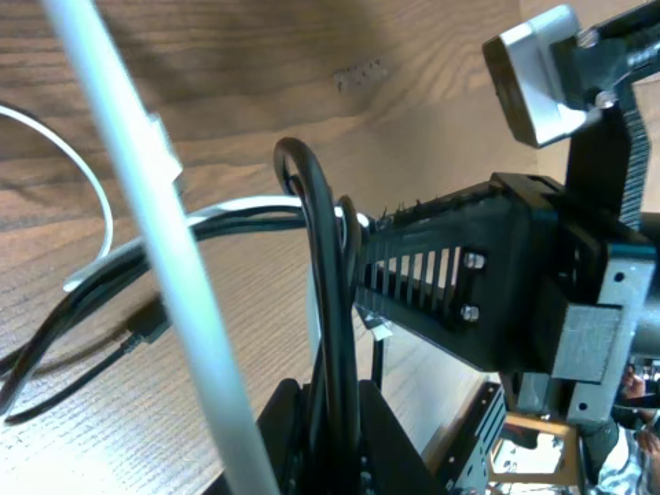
How far would I have to move to get from pixel (68, 406) to pixel (0, 366) in a straight line?
1. 9 cm
2. 4 cm
3. 6 cm
4. 14 cm
-> 2.
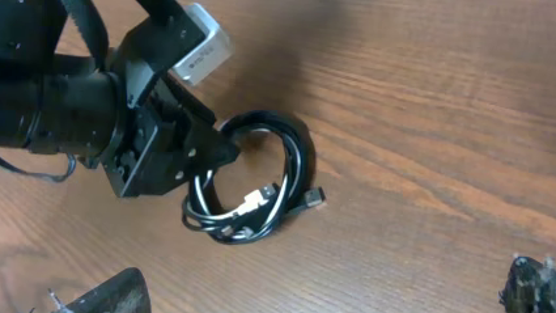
How far would I have to move to get from pixel (130, 280) to pixel (431, 128) in a straight line?
1. 49 cm
2. 28 cm
-> 2.
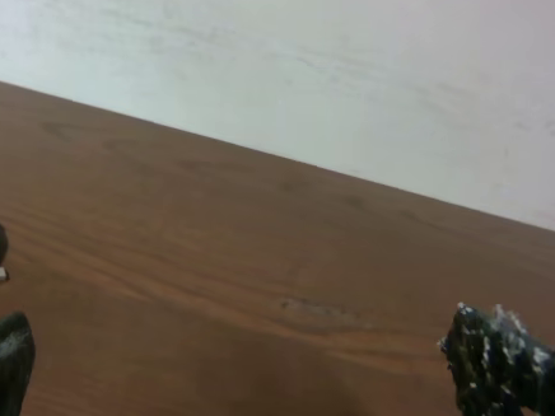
How far would I have to move to get from pixel (303, 214) to pixel (427, 155) in a straight line?
1. 23 cm
2. 49 cm
3. 11 cm
4. 5 cm
-> 1.
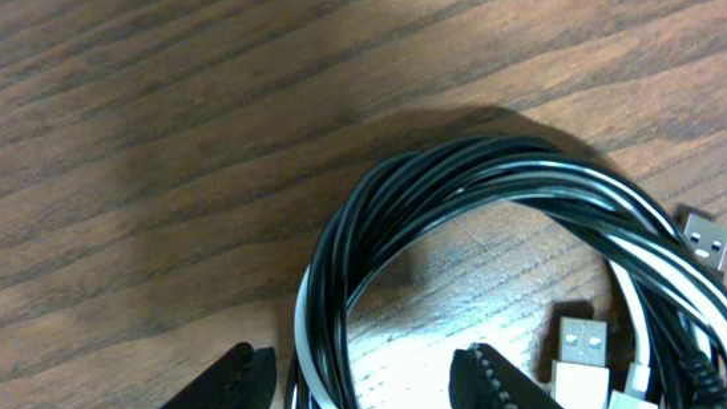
How far would I have to move to get from pixel (161, 383) to pixel (557, 371) in a straight line?
1. 11 cm
2. 2 cm
3. 5 cm
-> 1.
